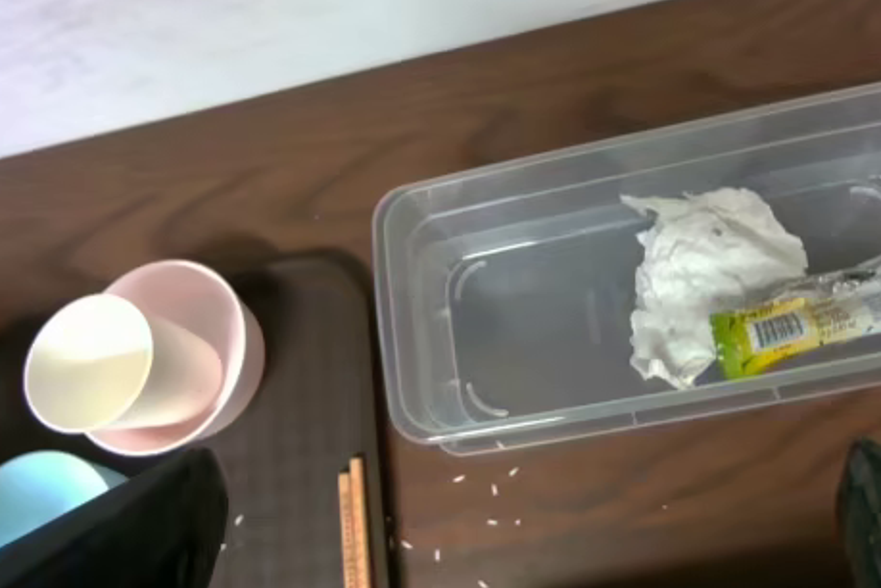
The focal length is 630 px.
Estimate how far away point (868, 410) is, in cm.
35.6
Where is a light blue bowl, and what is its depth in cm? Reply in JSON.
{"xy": [45, 483], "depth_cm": 39.6}
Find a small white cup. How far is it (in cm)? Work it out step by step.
Position in the image: (121, 371)
Endpoints: (115, 296), (127, 427)
Size in pixels = sqrt((127 - 115)^2 + (427 - 296)^2) = 132 px
True size: about 7.3 cm
Depth = focal length * true size / size in pixels = 630 * 7.3 / 132 = 34.8 cm
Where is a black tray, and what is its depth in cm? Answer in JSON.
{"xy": [308, 421], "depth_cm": 40.0}
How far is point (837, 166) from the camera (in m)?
0.37
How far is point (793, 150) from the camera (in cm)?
34.8
